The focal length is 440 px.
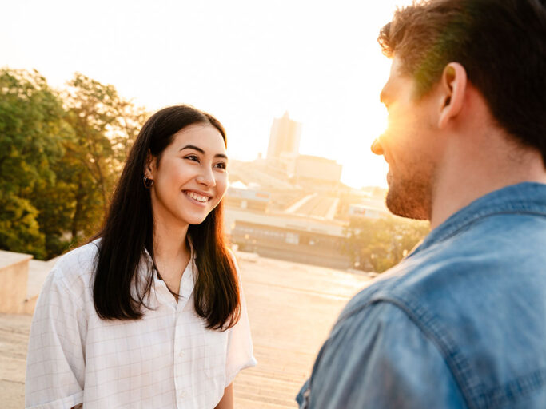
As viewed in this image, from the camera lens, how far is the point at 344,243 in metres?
35.7

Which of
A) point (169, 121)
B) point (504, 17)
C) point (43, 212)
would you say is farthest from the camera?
point (43, 212)

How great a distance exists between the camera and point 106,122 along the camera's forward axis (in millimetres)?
19269

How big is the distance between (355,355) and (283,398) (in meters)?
4.38

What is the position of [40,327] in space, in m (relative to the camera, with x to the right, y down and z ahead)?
(-0.87, 0.46, 1.67)

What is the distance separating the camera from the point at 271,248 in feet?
155

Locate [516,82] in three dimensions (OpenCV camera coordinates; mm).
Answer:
(470, -236, 847)

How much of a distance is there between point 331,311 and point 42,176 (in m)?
10.8

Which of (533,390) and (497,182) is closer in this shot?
(533,390)

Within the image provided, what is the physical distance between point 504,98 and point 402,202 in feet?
1.03

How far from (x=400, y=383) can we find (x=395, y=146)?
0.56 meters

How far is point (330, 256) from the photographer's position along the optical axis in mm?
48023

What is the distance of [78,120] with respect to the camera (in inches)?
754

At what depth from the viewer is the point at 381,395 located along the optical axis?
26.2 inches

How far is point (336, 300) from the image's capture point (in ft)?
49.9

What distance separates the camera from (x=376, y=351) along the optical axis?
0.67m

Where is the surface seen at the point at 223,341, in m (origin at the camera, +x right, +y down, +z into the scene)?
(-0.23, 0.65, 2.09)

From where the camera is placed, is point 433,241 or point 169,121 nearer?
point 433,241

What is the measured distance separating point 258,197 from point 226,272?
6238cm

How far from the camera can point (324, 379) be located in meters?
0.77

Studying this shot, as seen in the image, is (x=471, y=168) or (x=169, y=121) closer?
(x=471, y=168)

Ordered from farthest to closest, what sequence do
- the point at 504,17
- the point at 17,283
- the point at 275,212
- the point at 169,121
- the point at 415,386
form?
the point at 275,212
the point at 17,283
the point at 169,121
the point at 504,17
the point at 415,386

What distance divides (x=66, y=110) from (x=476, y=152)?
61.8ft
